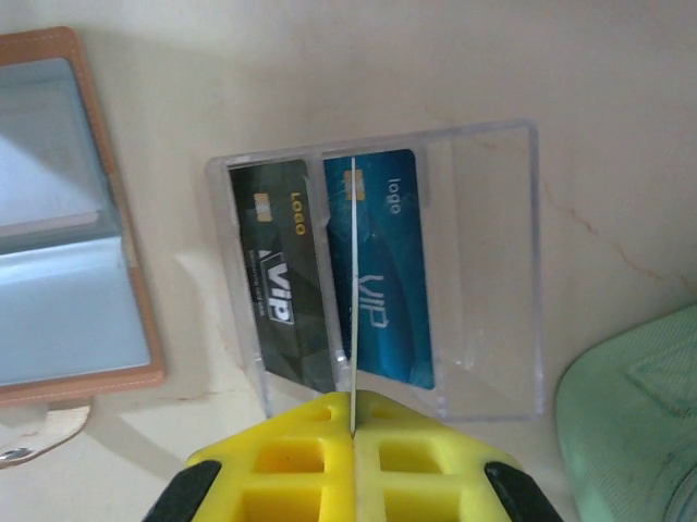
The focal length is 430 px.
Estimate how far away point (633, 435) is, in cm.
16.2
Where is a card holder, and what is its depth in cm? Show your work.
Location: (78, 331)
Edges: (82, 50), (82, 397)
Apparent span = 397 - 50 = 347 px
True span ≈ 15.7 cm
Distance from the camera = focal length · true span / apparent span = 430 · 15.7 / 347 = 19.5 cm
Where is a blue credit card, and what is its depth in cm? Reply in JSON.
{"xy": [393, 326], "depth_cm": 15.6}
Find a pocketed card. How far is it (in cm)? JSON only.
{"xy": [269, 190], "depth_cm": 15.8}
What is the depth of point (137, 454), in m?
0.217
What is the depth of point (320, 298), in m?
0.156
